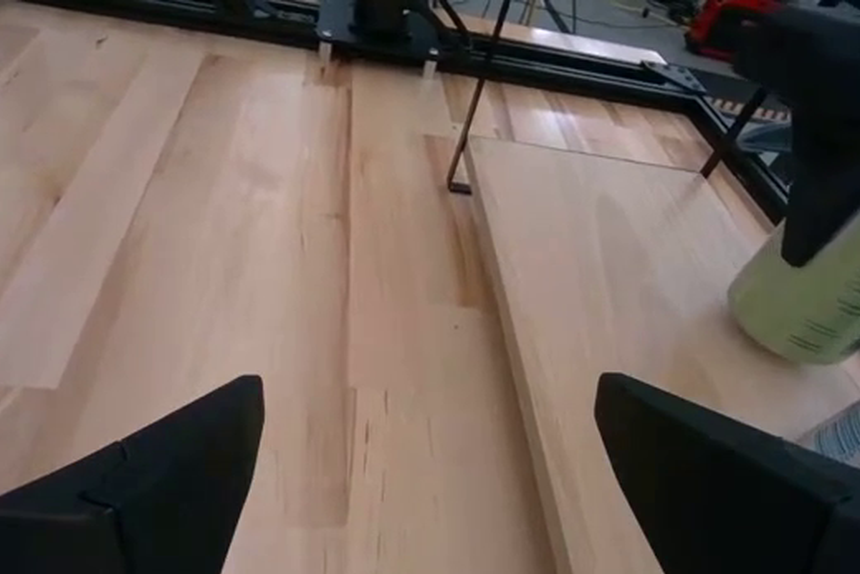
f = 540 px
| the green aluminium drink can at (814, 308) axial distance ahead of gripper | 14 cm |
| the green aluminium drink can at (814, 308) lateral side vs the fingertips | right |
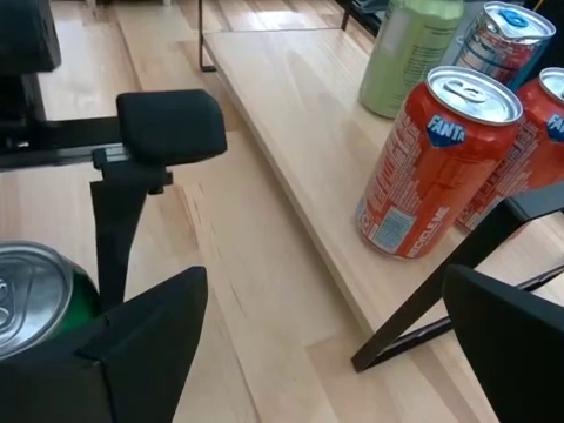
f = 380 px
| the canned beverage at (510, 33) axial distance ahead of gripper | 19 cm |
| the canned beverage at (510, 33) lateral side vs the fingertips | right |
